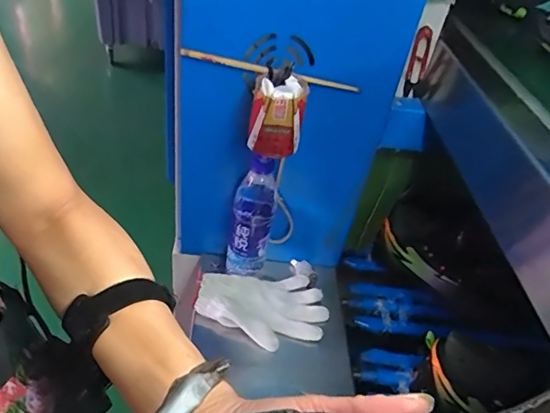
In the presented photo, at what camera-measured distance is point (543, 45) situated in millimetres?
621

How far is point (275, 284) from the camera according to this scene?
752mm

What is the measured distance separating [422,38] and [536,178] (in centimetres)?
28.6

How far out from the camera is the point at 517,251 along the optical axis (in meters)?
0.419

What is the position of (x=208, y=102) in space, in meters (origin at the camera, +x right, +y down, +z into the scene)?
(-0.108, -0.164, 0.742)

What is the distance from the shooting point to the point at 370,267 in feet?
2.964

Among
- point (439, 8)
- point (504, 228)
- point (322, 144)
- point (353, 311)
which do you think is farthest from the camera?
point (353, 311)

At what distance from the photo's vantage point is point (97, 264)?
321 mm

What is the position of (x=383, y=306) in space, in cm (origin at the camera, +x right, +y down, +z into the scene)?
(18.1, 17.1, 81.1)

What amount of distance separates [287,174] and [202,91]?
0.628ft

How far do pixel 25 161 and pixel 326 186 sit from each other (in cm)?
52.7

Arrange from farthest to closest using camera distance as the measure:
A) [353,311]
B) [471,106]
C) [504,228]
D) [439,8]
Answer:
[353,311] > [439,8] > [471,106] > [504,228]

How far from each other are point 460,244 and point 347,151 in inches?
9.62

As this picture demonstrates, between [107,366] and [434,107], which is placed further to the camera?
[434,107]

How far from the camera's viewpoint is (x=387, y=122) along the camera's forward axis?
667 mm

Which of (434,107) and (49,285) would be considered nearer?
(49,285)

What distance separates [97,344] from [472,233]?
0.640m

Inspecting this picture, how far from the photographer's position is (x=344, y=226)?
2.541ft

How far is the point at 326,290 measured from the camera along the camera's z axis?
0.790 metres

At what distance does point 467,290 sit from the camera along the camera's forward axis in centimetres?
77.9

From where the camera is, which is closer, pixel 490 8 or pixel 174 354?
pixel 174 354

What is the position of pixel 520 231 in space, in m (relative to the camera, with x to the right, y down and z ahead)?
(0.203, 0.023, 0.420)

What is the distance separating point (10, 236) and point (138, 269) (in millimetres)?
109
